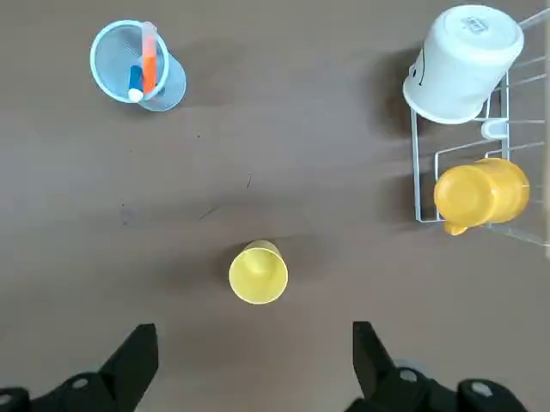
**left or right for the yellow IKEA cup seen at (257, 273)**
left

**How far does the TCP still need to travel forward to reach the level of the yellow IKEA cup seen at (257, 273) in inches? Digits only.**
12.5

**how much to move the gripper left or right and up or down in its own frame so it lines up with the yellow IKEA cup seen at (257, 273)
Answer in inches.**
0.8 left and 3.0 down

